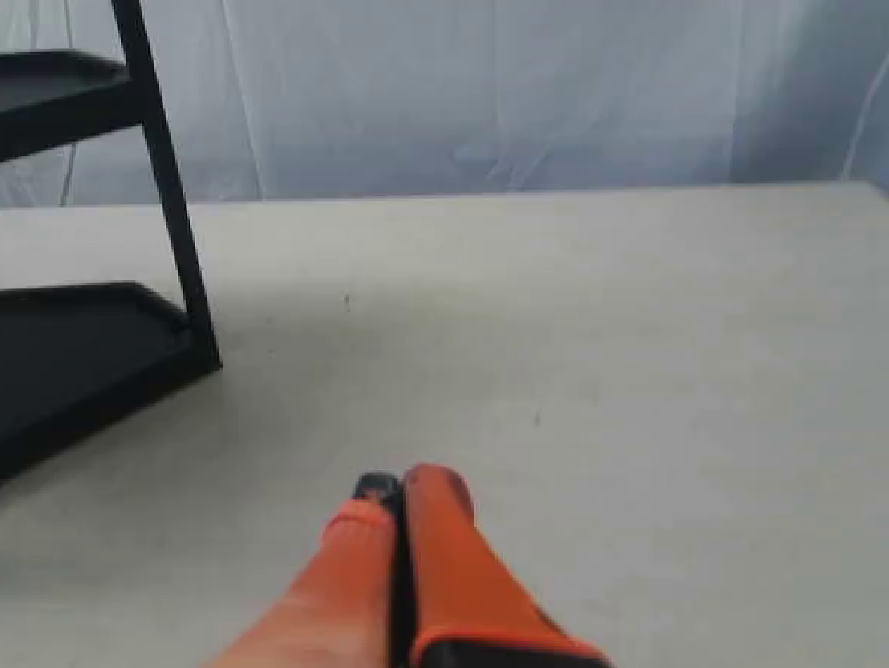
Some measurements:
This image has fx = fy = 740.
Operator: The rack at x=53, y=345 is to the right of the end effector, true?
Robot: No.
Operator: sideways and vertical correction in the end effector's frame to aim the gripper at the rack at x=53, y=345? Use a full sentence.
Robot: The gripper should go 21.7 cm to the left and 9.9 cm down.
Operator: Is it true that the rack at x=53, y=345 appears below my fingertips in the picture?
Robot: No.
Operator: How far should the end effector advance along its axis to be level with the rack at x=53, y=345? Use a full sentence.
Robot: Projected onto the approach axis, the distance from the fingertips to the rack at x=53, y=345 comes to 33.2 cm.
